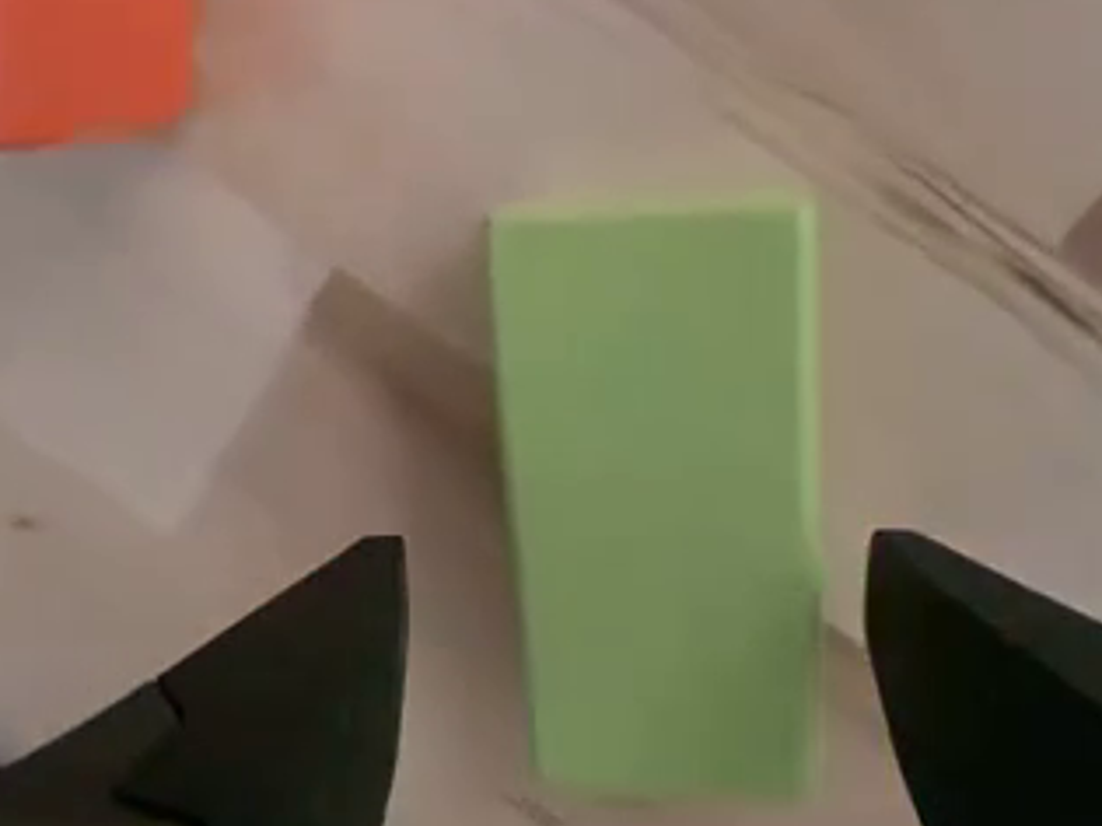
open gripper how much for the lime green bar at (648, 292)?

2.9 centimeters

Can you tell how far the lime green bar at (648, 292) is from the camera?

10.2 centimeters

